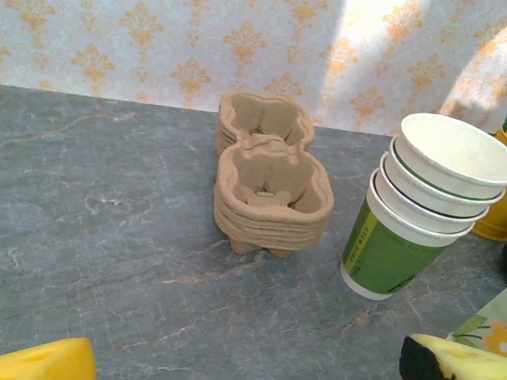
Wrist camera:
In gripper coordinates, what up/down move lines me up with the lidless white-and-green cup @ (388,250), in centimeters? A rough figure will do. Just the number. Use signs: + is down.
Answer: 8
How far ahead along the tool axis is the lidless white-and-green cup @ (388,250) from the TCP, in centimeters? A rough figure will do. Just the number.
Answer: 19
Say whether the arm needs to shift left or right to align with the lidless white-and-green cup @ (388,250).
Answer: right
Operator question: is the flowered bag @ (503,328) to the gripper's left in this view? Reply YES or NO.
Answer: NO
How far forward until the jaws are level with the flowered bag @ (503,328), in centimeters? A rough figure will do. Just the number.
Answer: 11
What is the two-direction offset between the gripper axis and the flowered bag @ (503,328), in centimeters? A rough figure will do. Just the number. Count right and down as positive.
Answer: 16, 9
